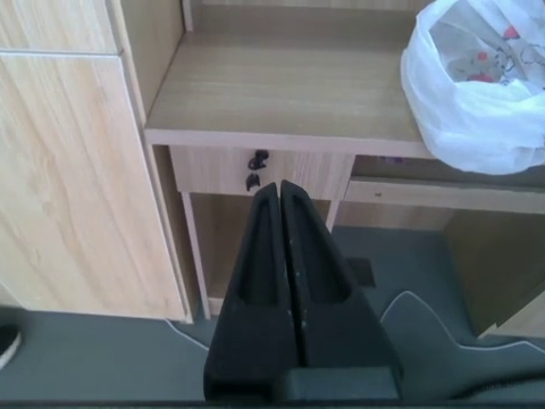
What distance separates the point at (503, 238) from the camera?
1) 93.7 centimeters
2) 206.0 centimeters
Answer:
1) 93.7 centimeters
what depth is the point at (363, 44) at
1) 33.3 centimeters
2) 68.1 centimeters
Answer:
2) 68.1 centimeters
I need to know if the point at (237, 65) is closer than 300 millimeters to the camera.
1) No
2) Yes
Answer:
1) No
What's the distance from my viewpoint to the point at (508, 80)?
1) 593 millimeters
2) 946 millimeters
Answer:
1) 593 millimeters
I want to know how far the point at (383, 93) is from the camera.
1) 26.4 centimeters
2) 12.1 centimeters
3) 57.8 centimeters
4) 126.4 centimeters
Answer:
3) 57.8 centimeters
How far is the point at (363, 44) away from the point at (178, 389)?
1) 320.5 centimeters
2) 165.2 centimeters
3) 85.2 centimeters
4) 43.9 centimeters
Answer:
3) 85.2 centimeters
